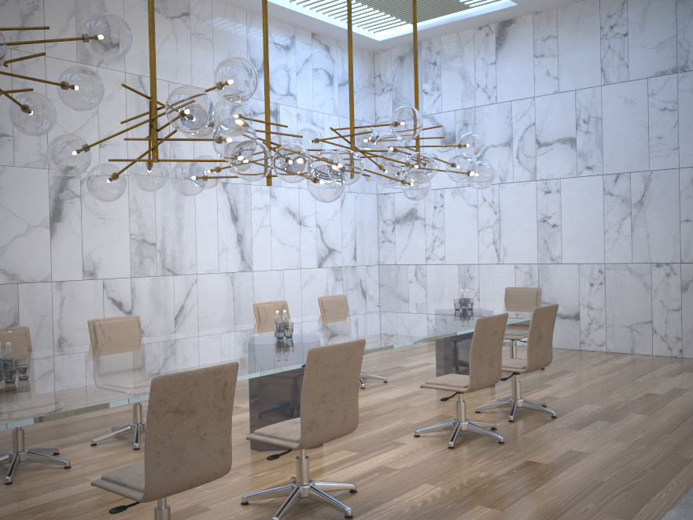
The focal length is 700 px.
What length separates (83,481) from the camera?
4.73 m

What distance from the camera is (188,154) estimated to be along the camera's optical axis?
30.2 feet

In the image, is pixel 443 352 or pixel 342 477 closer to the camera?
pixel 342 477

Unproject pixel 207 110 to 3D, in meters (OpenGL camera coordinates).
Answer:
(-0.82, 0.88, -4.10)

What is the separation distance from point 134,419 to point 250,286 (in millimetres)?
4367

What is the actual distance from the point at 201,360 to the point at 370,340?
1.38 m

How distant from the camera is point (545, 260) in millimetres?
10373

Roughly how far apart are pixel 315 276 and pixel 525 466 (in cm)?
662

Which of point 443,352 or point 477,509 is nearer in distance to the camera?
point 477,509

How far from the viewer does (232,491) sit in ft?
14.7

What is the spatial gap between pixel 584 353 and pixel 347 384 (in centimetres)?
657

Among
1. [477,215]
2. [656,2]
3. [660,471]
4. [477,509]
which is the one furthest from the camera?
[477,215]

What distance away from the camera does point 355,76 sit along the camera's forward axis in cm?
1191

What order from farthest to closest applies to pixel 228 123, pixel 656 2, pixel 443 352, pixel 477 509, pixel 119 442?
1. pixel 656 2
2. pixel 443 352
3. pixel 119 442
4. pixel 228 123
5. pixel 477 509

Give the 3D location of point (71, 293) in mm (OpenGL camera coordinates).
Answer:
(-3126, -384, -7945)

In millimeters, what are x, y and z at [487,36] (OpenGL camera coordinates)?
(2203, 3495, -10891)

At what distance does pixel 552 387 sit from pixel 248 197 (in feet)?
16.3

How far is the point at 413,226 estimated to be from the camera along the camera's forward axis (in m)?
11.9

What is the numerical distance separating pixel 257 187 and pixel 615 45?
17.7ft

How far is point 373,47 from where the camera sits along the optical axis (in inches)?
472

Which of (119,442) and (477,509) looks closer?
(477,509)

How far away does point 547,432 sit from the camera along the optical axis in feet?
18.6

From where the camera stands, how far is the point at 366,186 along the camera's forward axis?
39.7 ft
